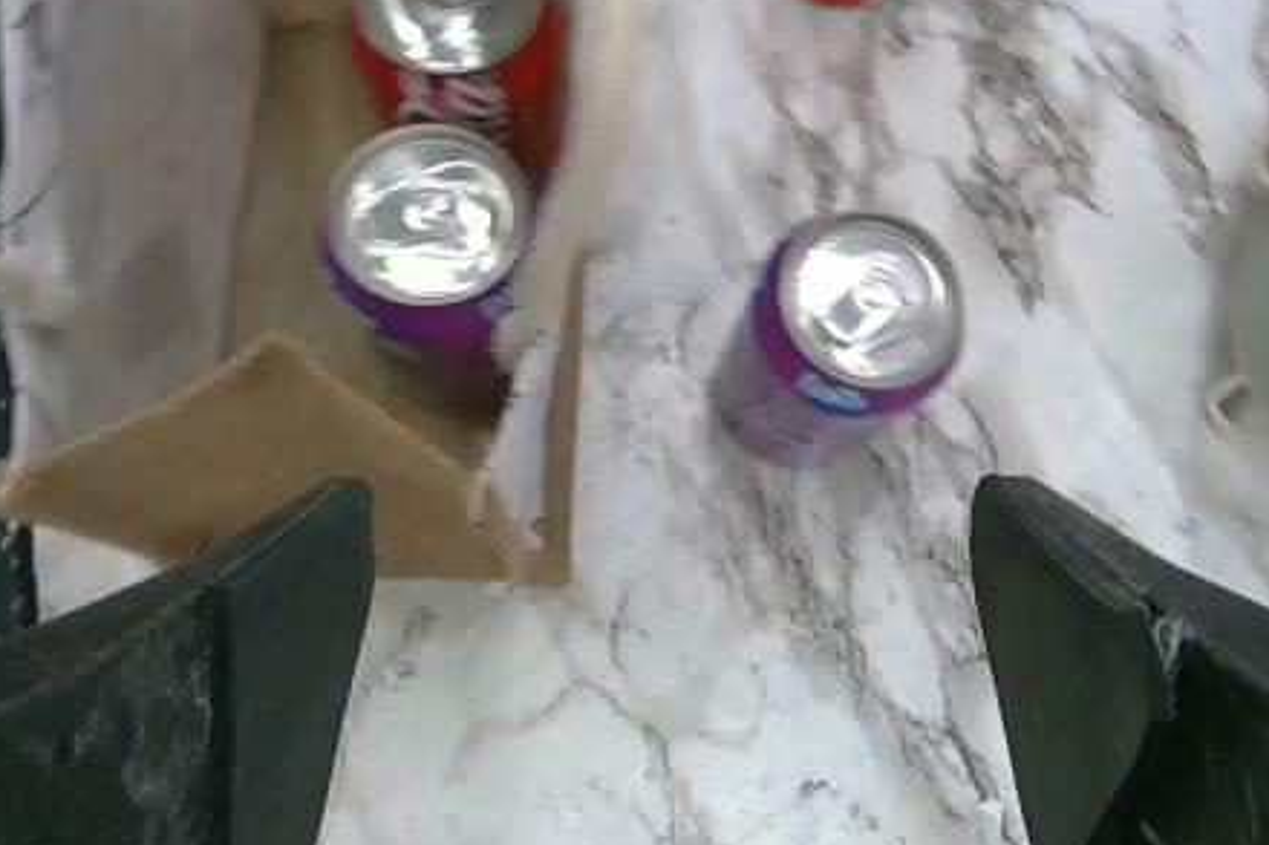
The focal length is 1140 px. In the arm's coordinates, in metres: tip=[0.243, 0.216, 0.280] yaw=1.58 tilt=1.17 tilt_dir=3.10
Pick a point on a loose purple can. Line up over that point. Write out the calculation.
Loose purple can: at (837, 338)
Where the gripper would land: (606, 621)
Error right in the picture ≈ 0.061 m
Error up in the picture ≈ 0.071 m
Picture right, in the arm's axes = (cos(yaw), sin(yaw)) = (cos(1.58), sin(1.58)) = (-0.009, 1.000)
Picture up, in the arm's axes = (-sin(yaw), cos(yaw)) = (-1.000, -0.009)
Move = error right × picture right + error up × picture up = 0.061 × (-0.009, 1.000) + 0.071 × (-1.000, -0.009) = (-0.072, 0.060) m
Goal = tip + move = (0.243, 0.216) + (-0.072, 0.060) = (0.171, 0.276) m
Length of the move = √((-0.072)² + 0.060²) = 0.094 m
Already lined up (within 0.02 m)? 0.094 ≥ 0.02, so no
